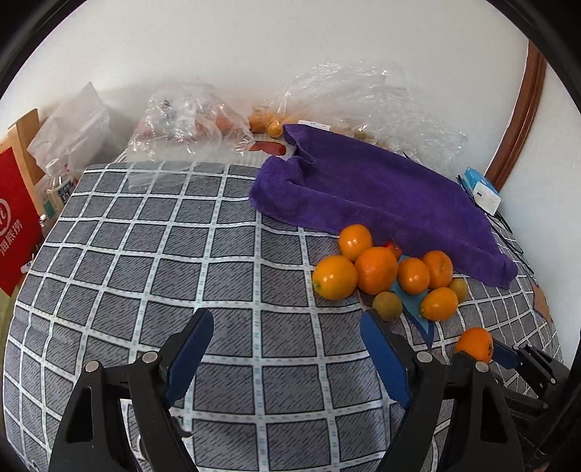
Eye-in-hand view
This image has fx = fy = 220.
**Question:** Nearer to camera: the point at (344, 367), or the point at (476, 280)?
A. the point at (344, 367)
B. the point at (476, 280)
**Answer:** A

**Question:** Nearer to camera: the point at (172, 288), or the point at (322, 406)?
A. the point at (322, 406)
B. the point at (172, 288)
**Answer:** A

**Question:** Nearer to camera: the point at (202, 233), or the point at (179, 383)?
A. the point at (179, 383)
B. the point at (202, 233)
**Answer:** A

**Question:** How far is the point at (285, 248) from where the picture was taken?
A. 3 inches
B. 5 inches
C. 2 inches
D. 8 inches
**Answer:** D

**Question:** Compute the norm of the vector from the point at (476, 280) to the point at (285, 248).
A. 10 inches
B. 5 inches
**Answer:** A

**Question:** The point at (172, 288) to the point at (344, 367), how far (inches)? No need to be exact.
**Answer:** 5 inches

